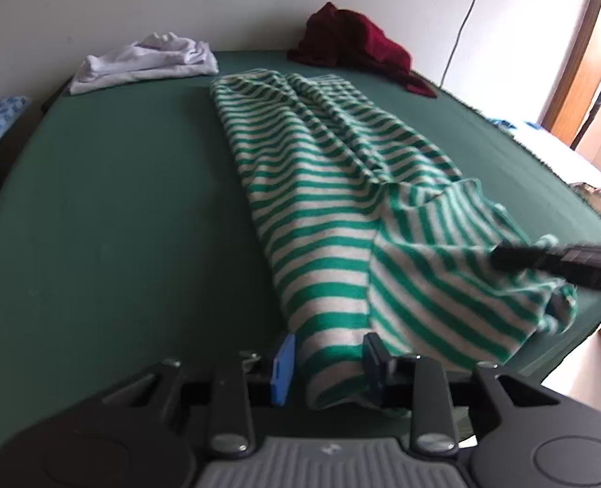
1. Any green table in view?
Yes.
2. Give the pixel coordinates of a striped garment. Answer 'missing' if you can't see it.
[324, 186]
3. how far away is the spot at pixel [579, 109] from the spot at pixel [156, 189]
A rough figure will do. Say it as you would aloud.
One hundred sixty-six centimetres.
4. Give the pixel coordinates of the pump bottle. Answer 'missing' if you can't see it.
missing
